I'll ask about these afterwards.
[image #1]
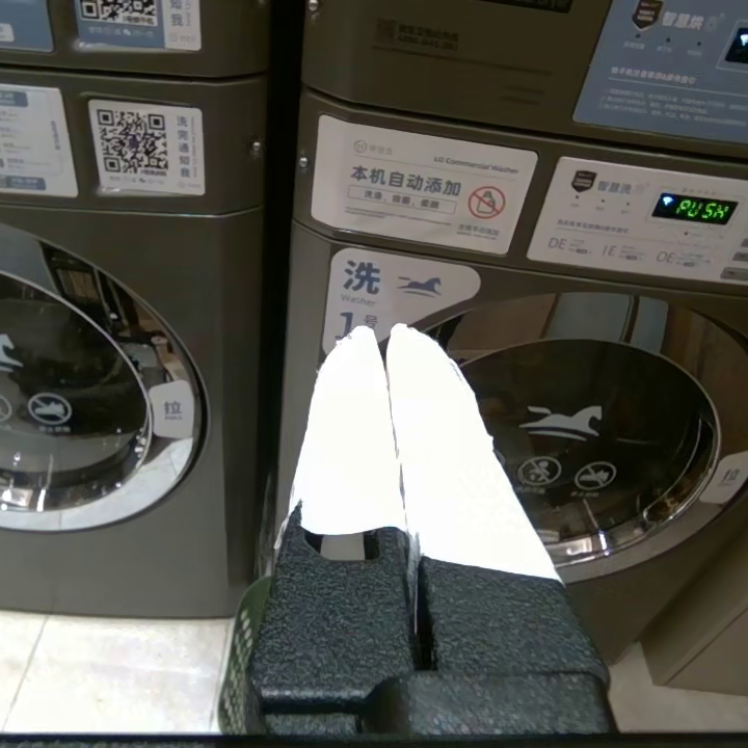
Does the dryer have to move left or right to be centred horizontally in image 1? left
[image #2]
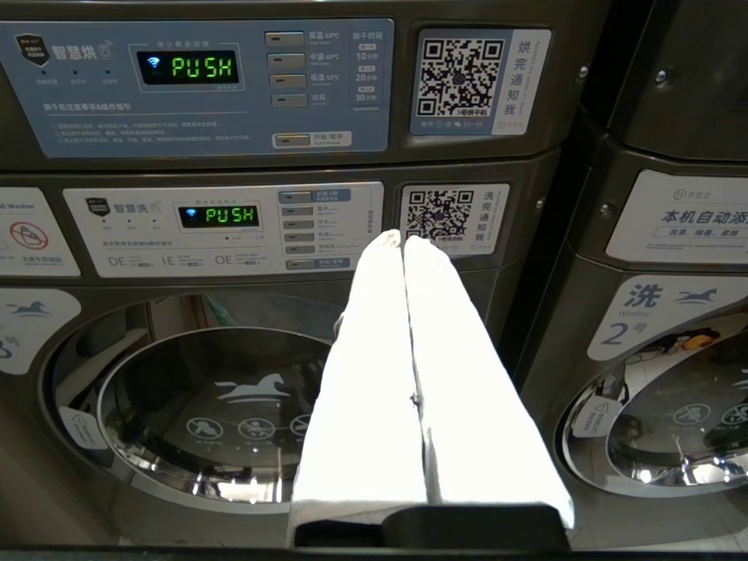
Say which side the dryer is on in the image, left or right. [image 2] left
